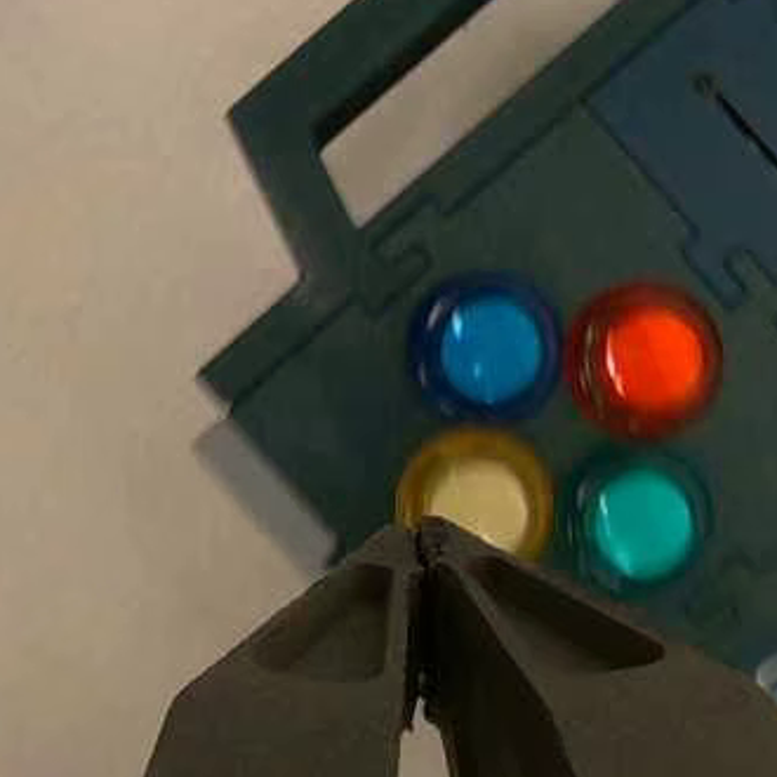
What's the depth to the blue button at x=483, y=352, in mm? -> The depth is 202 mm.
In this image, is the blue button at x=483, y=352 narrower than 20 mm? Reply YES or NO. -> NO
